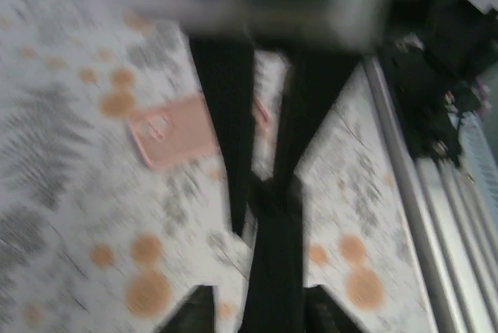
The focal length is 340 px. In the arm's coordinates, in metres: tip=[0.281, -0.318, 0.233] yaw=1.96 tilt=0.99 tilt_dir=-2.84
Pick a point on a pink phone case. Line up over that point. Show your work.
Pink phone case: at (171, 127)
Going straight down, the gripper lands at: (258, 303)
Gap right in the picture ~ -0.071 m
Gap up in the picture ~ 0.228 m
Picture right, in the arm's axes = (cos(yaw), sin(yaw)) = (cos(1.96), sin(1.96)) = (-0.379, 0.925)
Picture up, in the arm's axes = (-sin(yaw), cos(yaw)) = (-0.925, -0.379)
Move = gap right * picture right + gap up * picture up = -0.071 * (-0.379, 0.925) + 0.228 * (-0.925, -0.379) = (-0.184, -0.152) m
Target = tip + move = (0.281, -0.318) + (-0.184, -0.152) = (0.097, -0.470) m
Distance to move = sqrt((-0.184)**2 + (-0.152)**2) = 0.239 m
Lined up to begin with (within 0.02 m)? 0.239 >= 0.02, so no
